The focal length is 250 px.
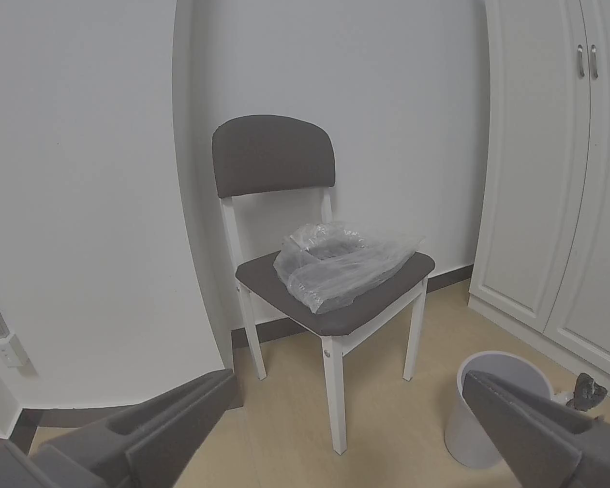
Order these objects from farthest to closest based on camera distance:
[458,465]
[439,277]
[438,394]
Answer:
[439,277] > [438,394] > [458,465]

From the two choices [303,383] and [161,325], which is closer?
[161,325]

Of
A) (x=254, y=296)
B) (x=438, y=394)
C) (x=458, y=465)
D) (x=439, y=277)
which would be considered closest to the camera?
(x=458, y=465)

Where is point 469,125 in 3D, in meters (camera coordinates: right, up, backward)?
(0.777, 0.587, -0.981)

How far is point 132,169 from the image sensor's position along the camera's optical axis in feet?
1.49

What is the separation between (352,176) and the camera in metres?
0.90

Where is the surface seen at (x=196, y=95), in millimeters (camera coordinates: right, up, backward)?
(-339, 445, -678)

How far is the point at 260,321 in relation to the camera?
3.138 feet

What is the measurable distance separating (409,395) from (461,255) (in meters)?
0.90

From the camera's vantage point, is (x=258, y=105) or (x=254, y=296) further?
(x=254, y=296)

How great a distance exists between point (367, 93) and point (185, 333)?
0.96 meters

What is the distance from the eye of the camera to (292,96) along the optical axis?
0.76 metres

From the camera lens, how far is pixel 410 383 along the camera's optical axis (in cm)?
69.4

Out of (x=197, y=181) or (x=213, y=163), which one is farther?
(x=197, y=181)

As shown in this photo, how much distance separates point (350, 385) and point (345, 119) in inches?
35.75

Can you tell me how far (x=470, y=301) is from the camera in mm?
1019

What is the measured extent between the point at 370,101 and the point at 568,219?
806mm

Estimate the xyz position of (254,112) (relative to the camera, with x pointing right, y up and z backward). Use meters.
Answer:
(-0.168, 0.412, -0.743)

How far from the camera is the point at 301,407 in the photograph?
2.206 ft

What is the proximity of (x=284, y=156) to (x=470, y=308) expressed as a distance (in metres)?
1.07

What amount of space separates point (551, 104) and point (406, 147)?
568 millimetres

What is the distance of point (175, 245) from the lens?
52.6cm

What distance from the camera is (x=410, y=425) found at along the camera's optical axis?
1.818 feet
